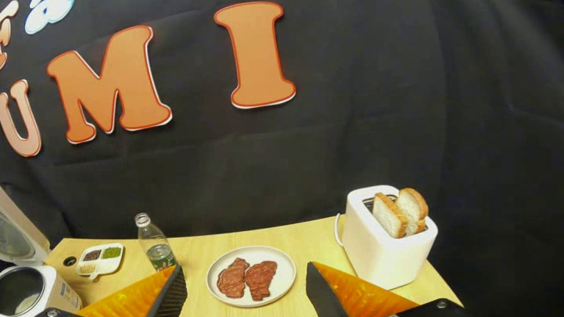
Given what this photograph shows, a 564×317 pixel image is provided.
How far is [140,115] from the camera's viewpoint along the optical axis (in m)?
0.585

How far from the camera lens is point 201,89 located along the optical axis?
592 millimetres

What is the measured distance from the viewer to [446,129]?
0.696 metres

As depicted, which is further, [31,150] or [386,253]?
[31,150]

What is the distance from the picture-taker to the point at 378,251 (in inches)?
15.00

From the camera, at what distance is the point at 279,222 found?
0.781 meters

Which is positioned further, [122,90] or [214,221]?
[214,221]

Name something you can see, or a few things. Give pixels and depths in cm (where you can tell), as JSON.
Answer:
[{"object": "white rice cooker", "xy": [23, 293]}, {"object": "divided condiment dish", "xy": [100, 258], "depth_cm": 56.0}, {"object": "white toaster", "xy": [388, 238], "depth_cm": 37.2}, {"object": "water bottle", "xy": [156, 246]}]

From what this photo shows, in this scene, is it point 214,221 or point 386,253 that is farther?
point 214,221

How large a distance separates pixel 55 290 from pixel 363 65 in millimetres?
964

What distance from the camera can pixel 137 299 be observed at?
0.286 feet

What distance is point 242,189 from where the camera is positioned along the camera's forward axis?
0.716 metres

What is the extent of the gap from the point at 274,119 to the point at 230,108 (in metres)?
0.121

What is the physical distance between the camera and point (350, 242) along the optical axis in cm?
53.3

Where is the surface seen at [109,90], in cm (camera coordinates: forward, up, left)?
(53.9, 21.2, 45.8)

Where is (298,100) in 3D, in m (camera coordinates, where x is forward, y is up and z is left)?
(0.644, 0.173, -0.046)

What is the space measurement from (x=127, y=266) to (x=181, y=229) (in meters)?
0.236

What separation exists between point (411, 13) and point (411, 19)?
2.8 cm
